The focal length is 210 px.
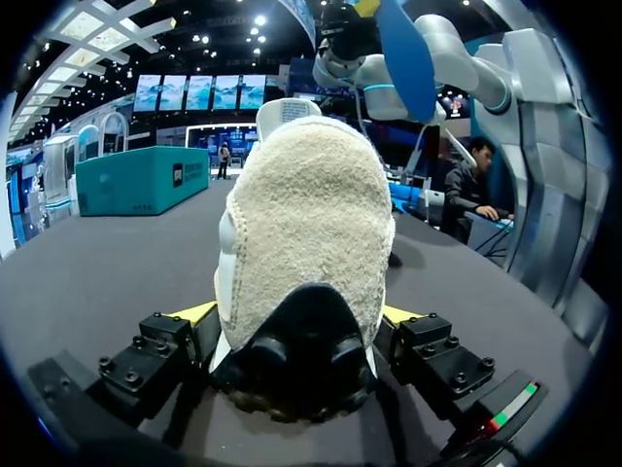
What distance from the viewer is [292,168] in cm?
6.1

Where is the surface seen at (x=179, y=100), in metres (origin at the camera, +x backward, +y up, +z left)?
(-4.149, 3.782, 3.584)

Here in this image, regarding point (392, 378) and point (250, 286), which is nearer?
point (250, 286)

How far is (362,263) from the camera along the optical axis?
6.3cm

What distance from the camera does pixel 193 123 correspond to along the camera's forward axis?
4547mm

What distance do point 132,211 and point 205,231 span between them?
0.217 metres

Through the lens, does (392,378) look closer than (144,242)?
Yes

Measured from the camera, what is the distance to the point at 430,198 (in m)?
1.534

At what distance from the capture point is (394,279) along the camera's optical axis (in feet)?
0.661

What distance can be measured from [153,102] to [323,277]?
703.0 centimetres

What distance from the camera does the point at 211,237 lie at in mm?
268

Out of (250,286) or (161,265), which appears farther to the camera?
(161,265)

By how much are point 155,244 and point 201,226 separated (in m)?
0.092

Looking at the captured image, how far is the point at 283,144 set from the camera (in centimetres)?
6.2

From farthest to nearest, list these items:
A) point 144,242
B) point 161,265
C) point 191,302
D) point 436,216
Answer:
1. point 436,216
2. point 144,242
3. point 161,265
4. point 191,302

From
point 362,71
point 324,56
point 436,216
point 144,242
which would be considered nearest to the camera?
point 144,242

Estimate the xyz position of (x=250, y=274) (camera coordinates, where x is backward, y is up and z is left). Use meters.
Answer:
(-0.060, -0.013, 0.017)

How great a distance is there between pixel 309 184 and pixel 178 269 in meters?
0.189

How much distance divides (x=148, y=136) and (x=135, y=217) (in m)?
6.427

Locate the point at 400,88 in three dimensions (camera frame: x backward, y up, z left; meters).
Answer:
(-0.207, 0.198, -0.131)

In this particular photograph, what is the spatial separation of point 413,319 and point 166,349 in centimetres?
9.8

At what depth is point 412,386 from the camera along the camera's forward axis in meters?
0.083

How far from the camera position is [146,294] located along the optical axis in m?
0.136
